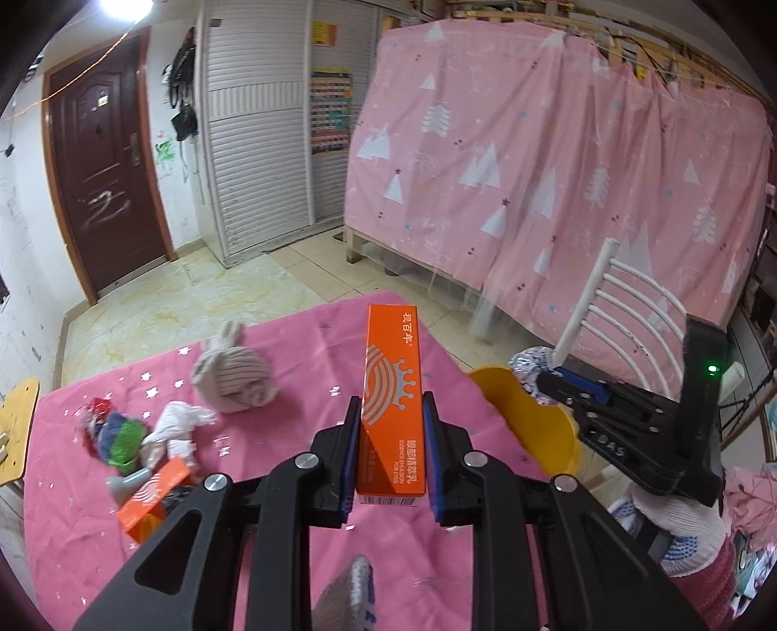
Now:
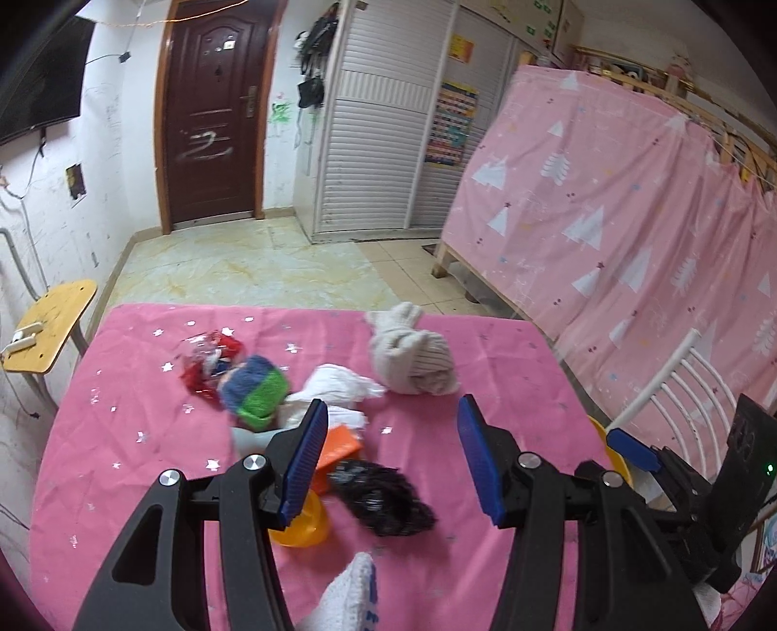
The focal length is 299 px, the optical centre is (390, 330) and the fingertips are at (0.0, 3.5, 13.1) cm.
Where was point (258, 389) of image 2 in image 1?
[116, 440]
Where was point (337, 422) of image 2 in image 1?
[174, 454]
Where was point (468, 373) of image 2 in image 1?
[305, 371]
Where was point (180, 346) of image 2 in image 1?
[74, 420]
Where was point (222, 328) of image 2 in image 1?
[105, 394]
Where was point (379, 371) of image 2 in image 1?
[202, 398]
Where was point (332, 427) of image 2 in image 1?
[170, 460]
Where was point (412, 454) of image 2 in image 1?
[245, 469]
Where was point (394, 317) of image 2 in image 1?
[219, 339]
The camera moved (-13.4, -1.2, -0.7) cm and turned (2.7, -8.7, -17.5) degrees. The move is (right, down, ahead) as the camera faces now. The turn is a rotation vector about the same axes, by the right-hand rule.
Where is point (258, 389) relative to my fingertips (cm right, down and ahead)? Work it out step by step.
In image 1: (116, 440)
Lens distortion: too large to triangulate
Depth by eye ≈ 20.4 cm
Right of the camera ≈ -9.8 cm
Down from the camera ≈ 4.4 cm
Offset = (right, down, depth) − fingertips = (-9.8, 4.4, 20.4) − (0.0, 3.5, 13.1) = (-9.8, 0.9, 7.3) cm
Between the fingers? no
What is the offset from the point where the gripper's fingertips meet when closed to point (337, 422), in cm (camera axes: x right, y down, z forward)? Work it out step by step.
In image 1: (174, 454)
Lens distortion: too large to triangulate
Depth by eye ≈ 21.4 cm
Right of the camera ≈ -4.0 cm
Down from the camera ≈ 6.9 cm
Offset = (right, down, depth) − fingertips = (-4.0, 6.9, 21.4) − (0.0, 3.5, 13.1) = (-4.0, 3.4, 8.3) cm
Between the fingers? no
